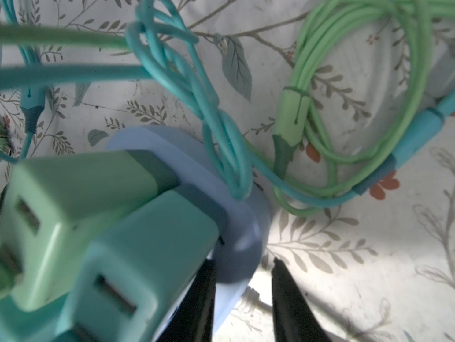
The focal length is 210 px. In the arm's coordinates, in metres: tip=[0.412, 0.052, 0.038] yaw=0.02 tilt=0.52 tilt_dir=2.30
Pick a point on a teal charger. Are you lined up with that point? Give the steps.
Teal charger: pixel (111, 312)
Going straight down, the gripper lands at: (242, 271)
Gap right in the image ≈ -0.017 m
Gap up in the image ≈ 0.017 m (measured in the arm's xy plane; from this camera angle, the point appears below the landing spot)
Image right, in the arm's axes = (cos(yaw), sin(yaw)) = (cos(0.02), sin(0.02)) = (1.000, 0.020)
Image up, in the arm's axes = (-sin(yaw), cos(yaw)) = (-0.020, 1.000)
Move = gap right · image right + gap up · image up = -0.017 · (1.000, 0.020) + 0.017 · (-0.020, 1.000) = (-0.017, 0.017) m
New position = tip + move = (0.412, 0.052) + (-0.017, 0.017) = (0.395, 0.069) m
Distance to move = √((-0.017)² + 0.017²) = 0.024 m
Lined up (within 0.02 m)? 0.024 ≥ 0.02, so no
